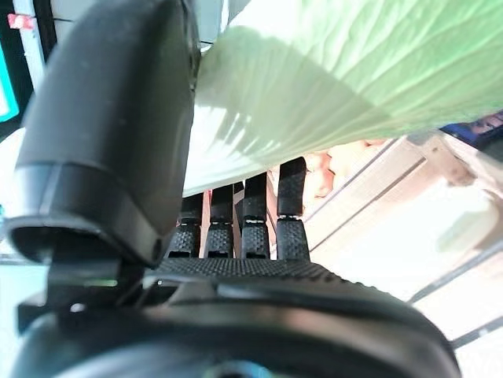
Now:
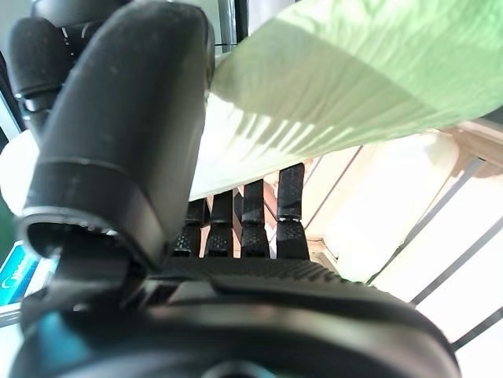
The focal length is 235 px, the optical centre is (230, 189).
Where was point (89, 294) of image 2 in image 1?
on the gripper
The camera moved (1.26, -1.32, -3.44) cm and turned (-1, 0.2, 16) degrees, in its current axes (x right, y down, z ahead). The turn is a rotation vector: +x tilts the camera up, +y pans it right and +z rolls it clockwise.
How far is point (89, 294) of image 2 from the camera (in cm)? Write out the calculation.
Same point in image 1: it moves with the camera, so can't triangulate
Depth by eye ~ 4.6 cm
